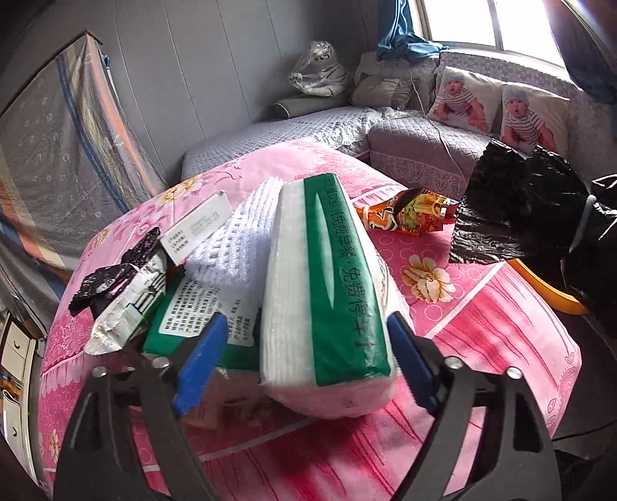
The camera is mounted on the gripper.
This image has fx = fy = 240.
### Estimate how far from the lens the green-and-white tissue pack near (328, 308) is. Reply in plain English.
The green-and-white tissue pack near (328, 308) appears at a camera distance of 9.1 cm.

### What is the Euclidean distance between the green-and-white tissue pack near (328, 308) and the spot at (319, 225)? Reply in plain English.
A straight line from the green-and-white tissue pack near (328, 308) to the spot at (319, 225) would be 5.5 cm long.

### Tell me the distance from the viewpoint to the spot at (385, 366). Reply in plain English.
From the viewpoint of this photo, the spot at (385, 366) is 7.1 cm away.

